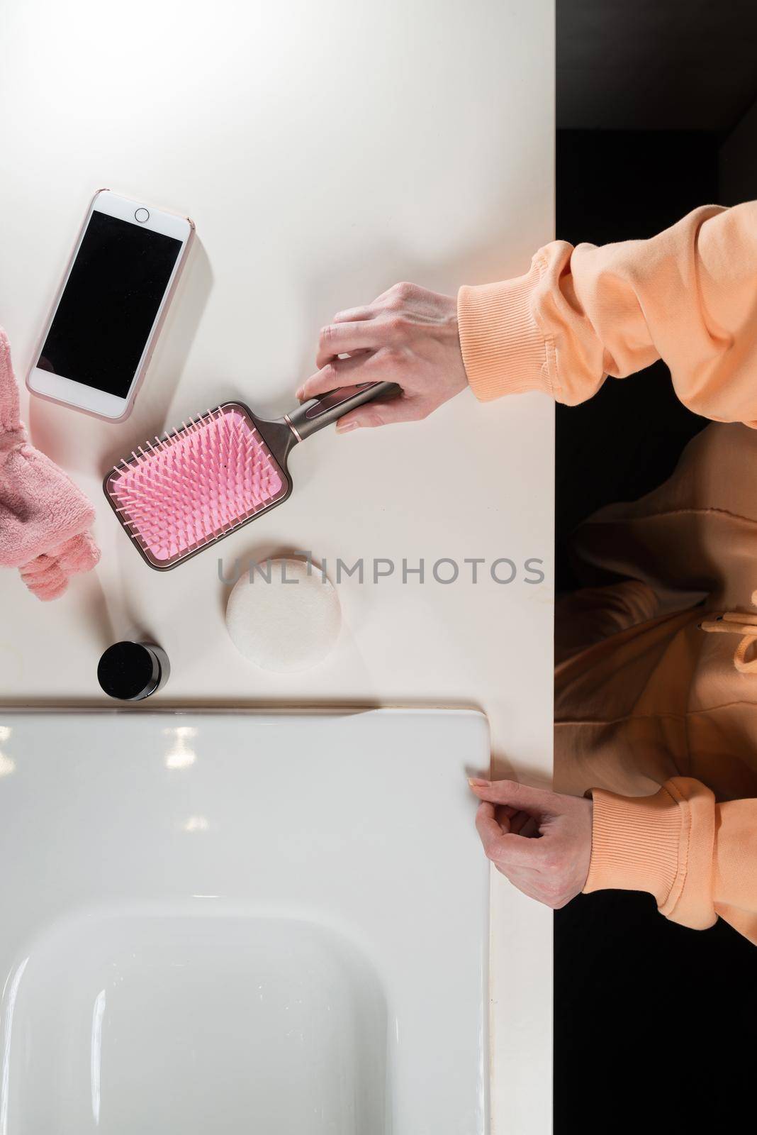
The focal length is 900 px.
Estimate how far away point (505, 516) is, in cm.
61.5
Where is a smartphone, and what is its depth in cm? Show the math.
Position in the image: (110, 306)
Edges: (74, 406), (147, 206)
Size in pixels = sqrt((147 - 74)^2 + (406 - 206)^2) = 213 px
Physical size: about 14.3 cm
Depth = focal length * physical size / size in pixels = 900 * 14.3 / 213 = 60.4 cm
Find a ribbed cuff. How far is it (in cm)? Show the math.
Position in the image: (503, 338)
Edges: (497, 284), (509, 393)
Size in pixels = sqrt((509 - 497)^2 + (393 - 284)^2) = 110 px
Physical size: about 7.1 cm
Depth = focal length * physical size / size in pixels = 900 * 7.1 / 110 = 58.1 cm
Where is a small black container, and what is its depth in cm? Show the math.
Position in the image: (132, 670)
Edges: (98, 678), (166, 663)
Size in pixels = sqrt((166 - 98)^2 + (678 - 663)^2) = 70 px
Physical size: about 4.6 cm
Depth = focal length * physical size / size in pixels = 900 * 4.6 / 70 = 59.1 cm
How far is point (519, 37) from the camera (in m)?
0.60
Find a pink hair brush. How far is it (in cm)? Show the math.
Position in the image: (217, 474)
Edges: (124, 528), (391, 383)
Size in pixels = sqrt((391 - 124)^2 + (528 - 383)^2) = 304 px
Physical size: about 20.3 cm
Depth = focal length * physical size / size in pixels = 900 * 20.3 / 304 = 60.1 cm
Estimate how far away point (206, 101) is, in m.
0.61
